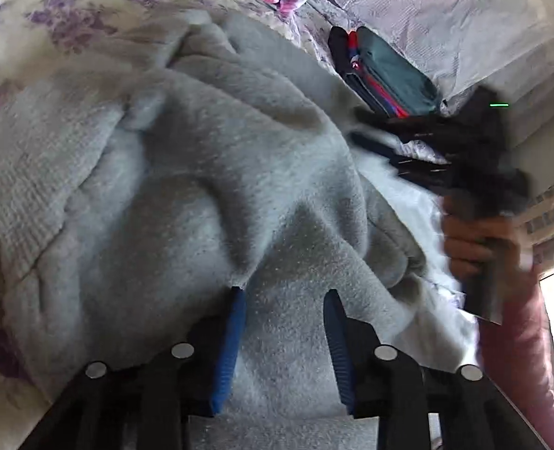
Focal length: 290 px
Quick one: the point at (301,196) nearer the lens than the point at (129,133)? Yes or no?

No.

Is the camera closer to the point at (483,237) than to the point at (87,323)? Yes or no?

No.

For my depth test, please say which of the point at (60,241) and the point at (231,37) is the farther object.

I'd go with the point at (231,37).

distance camera the point at (58,248)
Give it in inches.

2.7 in, roughly.

Straight-line distance, the point at (483,237) to the point at (231,37)? Give it in inches.

roughly 9.6 in

